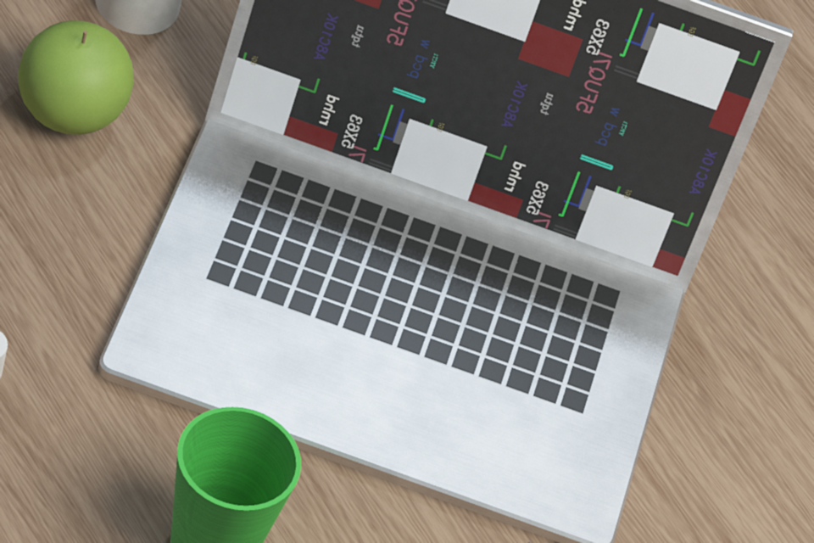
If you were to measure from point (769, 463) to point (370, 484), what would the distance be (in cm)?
27.6

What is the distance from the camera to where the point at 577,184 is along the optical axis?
7.123ft

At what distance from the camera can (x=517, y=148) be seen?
216.6 centimetres

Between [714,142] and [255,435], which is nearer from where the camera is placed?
[255,435]

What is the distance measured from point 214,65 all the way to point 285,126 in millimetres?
90

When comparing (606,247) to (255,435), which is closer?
(255,435)

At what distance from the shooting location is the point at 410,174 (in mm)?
2193

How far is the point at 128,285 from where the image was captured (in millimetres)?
2115

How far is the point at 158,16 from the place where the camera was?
224.4cm

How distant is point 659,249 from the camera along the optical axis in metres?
2.186

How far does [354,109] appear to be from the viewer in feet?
7.133

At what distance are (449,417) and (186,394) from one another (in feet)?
0.567

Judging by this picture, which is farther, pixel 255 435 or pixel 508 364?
pixel 508 364

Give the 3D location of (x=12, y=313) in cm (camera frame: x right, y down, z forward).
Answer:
(-25.5, 2.7, 208.0)

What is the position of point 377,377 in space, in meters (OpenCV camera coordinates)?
(-0.019, 0.069, 2.096)

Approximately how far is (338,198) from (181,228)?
0.114 metres

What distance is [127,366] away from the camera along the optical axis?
2059mm
